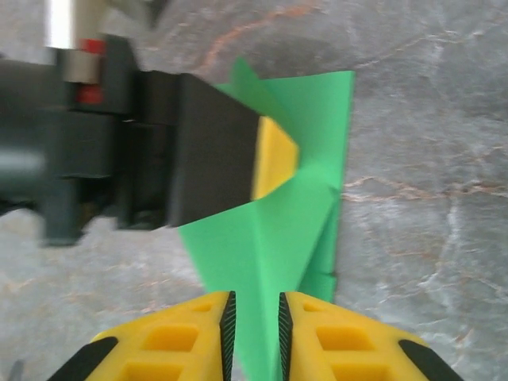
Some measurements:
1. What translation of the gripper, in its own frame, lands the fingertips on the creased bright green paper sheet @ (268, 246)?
right by 0.2 in, then down by 1.2 in, then forward by 2.8 in
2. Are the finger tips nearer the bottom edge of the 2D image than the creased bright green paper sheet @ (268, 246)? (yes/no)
yes
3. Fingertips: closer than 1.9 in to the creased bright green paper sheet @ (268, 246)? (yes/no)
no
